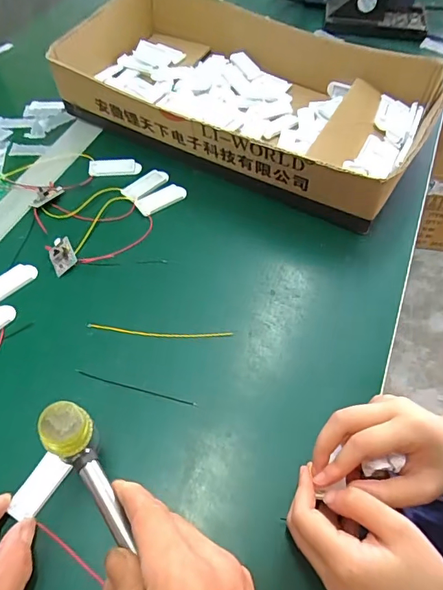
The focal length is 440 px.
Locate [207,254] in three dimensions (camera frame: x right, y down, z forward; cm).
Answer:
(-1.4, -4.0, 43.9)

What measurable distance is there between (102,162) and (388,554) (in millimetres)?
469

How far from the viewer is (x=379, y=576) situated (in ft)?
0.826

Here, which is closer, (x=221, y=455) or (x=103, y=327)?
(x=221, y=455)

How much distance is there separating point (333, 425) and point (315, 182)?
0.246 meters

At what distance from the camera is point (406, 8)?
739 mm

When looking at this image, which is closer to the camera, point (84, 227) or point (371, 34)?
point (84, 227)

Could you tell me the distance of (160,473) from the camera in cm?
33.8

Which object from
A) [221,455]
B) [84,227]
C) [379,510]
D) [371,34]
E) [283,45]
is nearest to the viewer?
[379,510]

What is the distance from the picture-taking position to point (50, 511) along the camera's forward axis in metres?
0.321

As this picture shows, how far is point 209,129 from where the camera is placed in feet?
1.500

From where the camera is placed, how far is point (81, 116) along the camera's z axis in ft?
1.872

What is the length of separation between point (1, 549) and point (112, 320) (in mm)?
190

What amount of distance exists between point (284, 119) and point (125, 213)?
241mm

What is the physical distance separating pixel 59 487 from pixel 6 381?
0.104 meters

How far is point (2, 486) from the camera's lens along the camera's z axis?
0.347m

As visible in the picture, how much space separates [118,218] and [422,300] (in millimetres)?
1140

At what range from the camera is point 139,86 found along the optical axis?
58.1 centimetres

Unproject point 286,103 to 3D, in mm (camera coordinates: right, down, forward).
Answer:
(84, -246, 577)

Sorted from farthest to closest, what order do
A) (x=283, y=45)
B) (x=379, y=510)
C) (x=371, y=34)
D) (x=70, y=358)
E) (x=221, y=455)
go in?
(x=371, y=34) > (x=283, y=45) > (x=70, y=358) > (x=221, y=455) > (x=379, y=510)

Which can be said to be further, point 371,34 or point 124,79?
point 371,34

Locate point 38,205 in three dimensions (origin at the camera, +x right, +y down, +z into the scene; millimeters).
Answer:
(-195, -95, 479)

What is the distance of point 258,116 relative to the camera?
0.562m
